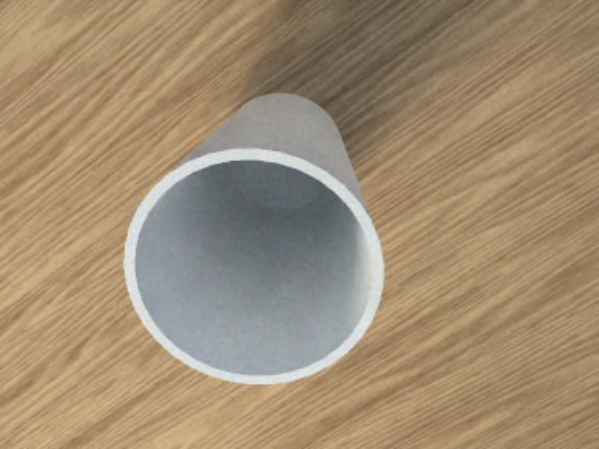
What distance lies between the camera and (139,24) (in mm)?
308

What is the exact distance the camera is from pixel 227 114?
0.32 metres

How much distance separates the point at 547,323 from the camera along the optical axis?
13.63 inches

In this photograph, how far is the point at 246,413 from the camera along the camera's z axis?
0.37m

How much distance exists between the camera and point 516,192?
32.5 cm

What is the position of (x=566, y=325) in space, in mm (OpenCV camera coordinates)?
(118, 45, 346)

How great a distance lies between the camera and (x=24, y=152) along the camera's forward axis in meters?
0.33

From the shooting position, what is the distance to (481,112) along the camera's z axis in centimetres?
31.3

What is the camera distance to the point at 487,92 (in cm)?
31.0
